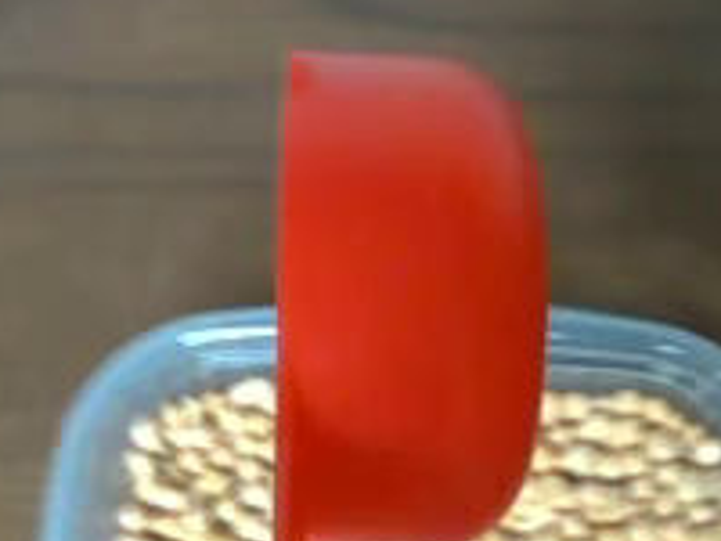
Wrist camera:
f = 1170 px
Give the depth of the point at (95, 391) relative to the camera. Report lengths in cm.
25.4 centimetres
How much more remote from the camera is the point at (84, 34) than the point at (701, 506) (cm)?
12.0 centimetres
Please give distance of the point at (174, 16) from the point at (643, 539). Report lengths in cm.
21.3 centimetres
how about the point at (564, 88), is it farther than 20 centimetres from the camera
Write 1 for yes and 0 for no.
1
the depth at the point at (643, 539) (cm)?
25.1 centimetres
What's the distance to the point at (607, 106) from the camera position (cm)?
33.9 centimetres
